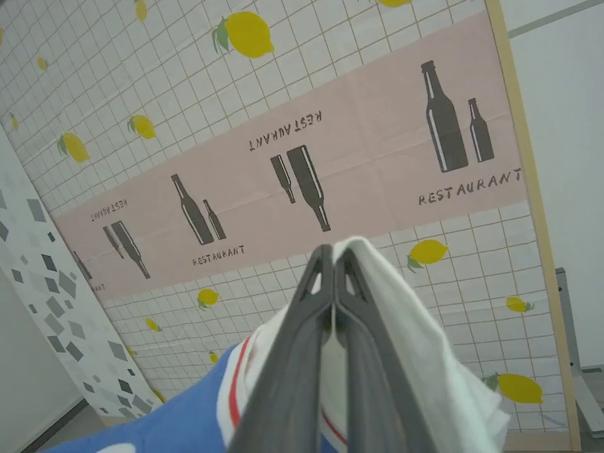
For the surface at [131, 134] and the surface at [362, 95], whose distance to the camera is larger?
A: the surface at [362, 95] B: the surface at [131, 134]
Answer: B
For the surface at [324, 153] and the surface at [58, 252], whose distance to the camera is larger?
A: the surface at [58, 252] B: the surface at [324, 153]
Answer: A
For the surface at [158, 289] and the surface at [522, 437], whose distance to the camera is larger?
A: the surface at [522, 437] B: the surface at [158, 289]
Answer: B
